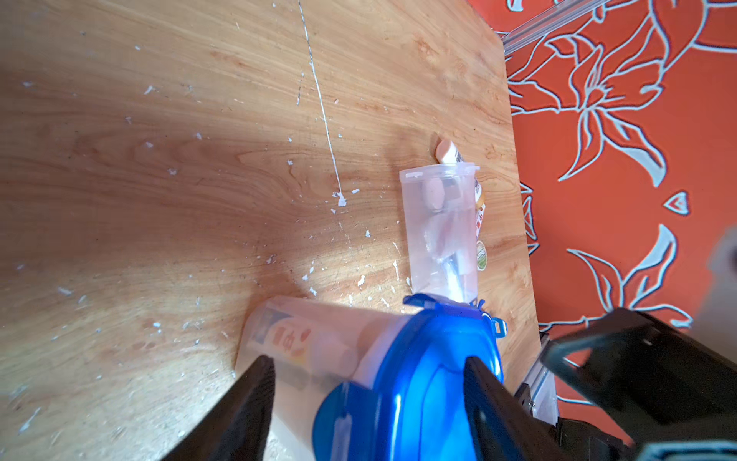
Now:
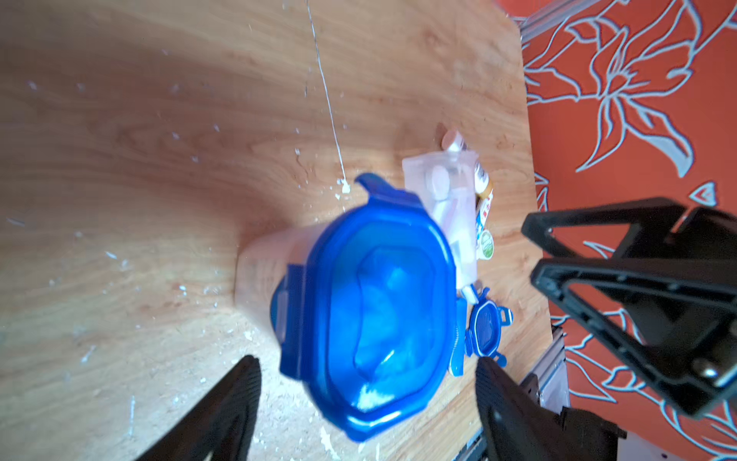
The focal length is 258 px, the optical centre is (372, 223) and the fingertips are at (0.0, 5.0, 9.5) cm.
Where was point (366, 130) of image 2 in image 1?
[362, 140]
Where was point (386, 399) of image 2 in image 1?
out of view
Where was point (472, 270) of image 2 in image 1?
[469, 284]
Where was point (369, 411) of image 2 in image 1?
out of view
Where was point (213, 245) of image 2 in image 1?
[194, 271]
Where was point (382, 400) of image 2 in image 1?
out of view
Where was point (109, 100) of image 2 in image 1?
[66, 101]
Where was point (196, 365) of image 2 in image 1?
[173, 417]
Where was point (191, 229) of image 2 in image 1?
[167, 253]
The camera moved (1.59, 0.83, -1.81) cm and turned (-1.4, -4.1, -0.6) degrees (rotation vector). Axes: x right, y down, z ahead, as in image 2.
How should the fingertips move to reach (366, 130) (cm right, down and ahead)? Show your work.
Same point in image 1: (362, 140)
Lens distortion: small
Corrected for the turn = (362, 140) rotated by (1.4, 4.1, 0.6) degrees = (381, 133)
Shift in x = 381 − 366 = 15 px
Pixels from centre = 381 − 372 = 9 px
Depth = (focal length × move right − pixels from centre × move ahead) / shift = (258 × 1.59 − 9 × (-1.81)) / 15 = (410.22 − (-16.29)) / 15 = 426.51 / 15 = 28.4 cm
Right of the camera ≈ -0.6 cm
Down from the camera ≈ -9.5 cm
Offset = (right, down, depth) − fingertips = (-0.6, -9.5, 28.4) − (0.0, 5.0, 9.5) = (-0.6, -14.5, 18.9) cm
Between the fingers? no
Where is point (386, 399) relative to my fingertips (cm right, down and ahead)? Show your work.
Same point in image 1: out of view, so can't triangulate
Depth by eye ≈ 10.0 cm
Right of the camera ≈ 0.6 cm
Down from the camera ≈ 6.4 cm
Offset = (right, down, depth) − fingertips = (0.6, 6.4, 10.0) − (0.0, 5.0, 9.5) = (0.6, 1.4, 0.5) cm
Between the fingers? maybe
